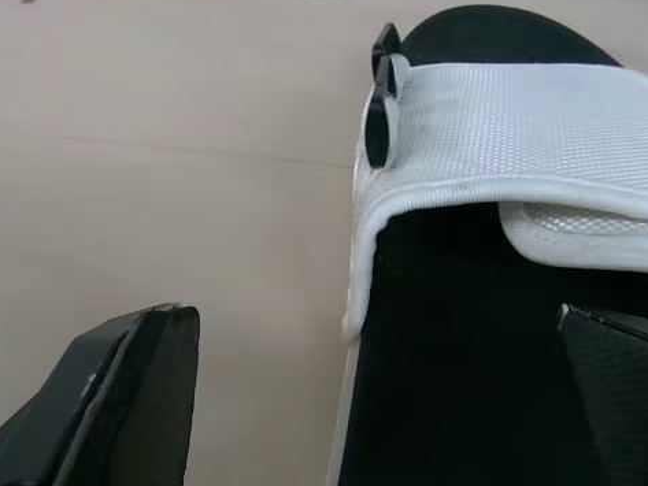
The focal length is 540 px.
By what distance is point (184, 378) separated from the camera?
0.088 metres

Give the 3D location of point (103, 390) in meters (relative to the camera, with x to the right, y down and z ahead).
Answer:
(-0.026, 0.017, 0.062)

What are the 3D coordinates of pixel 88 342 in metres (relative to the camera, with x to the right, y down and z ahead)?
(-0.031, 0.013, 0.071)

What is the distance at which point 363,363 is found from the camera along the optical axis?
4.99 inches

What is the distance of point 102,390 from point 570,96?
15.7 centimetres

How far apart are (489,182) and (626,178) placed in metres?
0.039

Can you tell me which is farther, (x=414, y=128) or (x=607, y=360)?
(x=414, y=128)

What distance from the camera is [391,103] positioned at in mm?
144

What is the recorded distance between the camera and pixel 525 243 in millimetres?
139

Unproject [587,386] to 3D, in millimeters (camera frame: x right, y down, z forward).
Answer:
(45, 25, 90)

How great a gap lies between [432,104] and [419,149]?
0.027m

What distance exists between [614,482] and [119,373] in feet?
0.243

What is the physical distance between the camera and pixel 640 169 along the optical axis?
142 millimetres

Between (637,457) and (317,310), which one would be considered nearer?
(637,457)

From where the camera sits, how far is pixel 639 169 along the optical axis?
0.142 m

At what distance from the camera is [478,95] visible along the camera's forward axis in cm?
16.4

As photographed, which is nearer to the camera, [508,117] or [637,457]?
[637,457]

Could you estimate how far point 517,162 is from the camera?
13.6cm

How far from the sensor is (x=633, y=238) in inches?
5.30

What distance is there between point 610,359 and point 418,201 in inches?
2.28
